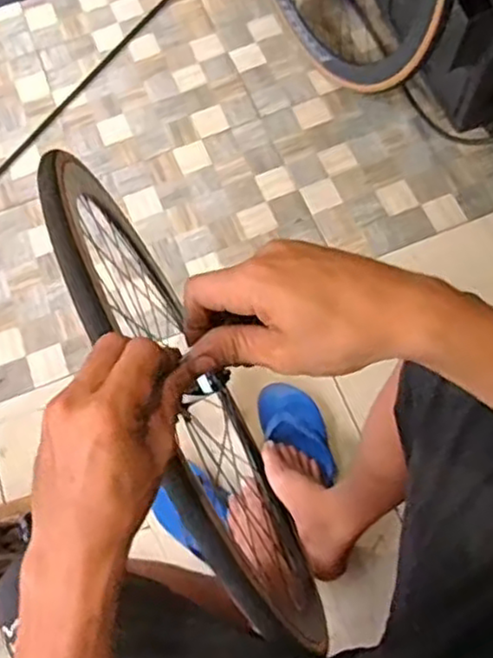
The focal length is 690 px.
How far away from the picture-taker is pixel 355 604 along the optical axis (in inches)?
41.61

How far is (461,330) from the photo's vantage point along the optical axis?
0.370 m

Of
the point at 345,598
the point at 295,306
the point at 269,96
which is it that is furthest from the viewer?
the point at 269,96

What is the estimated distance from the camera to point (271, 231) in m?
1.324

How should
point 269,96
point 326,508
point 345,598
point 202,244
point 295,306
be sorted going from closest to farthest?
point 295,306 → point 326,508 → point 345,598 → point 202,244 → point 269,96

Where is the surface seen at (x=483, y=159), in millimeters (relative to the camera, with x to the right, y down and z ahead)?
(458, -327, 1331)

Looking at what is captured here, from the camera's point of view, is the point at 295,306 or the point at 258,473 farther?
the point at 258,473

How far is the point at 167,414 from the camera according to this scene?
41.0 centimetres

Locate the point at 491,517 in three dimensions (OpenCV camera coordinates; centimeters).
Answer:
(20.8, 15.9, 59.8)

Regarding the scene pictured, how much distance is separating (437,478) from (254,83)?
1.118m

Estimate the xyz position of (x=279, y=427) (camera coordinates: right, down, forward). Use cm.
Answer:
(5.3, 16.0, 113.3)

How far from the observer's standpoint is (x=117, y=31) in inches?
60.58

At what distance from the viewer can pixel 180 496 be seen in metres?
0.545

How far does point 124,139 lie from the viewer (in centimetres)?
143.8

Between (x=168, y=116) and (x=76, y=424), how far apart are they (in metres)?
1.195

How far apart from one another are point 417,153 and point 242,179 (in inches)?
13.76

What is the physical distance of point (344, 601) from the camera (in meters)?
1.072

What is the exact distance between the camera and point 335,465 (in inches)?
45.29

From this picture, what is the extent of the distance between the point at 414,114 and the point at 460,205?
0.206 m

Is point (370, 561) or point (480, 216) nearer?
point (370, 561)

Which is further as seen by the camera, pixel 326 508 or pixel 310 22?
pixel 310 22

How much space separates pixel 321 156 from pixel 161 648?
1.021 m
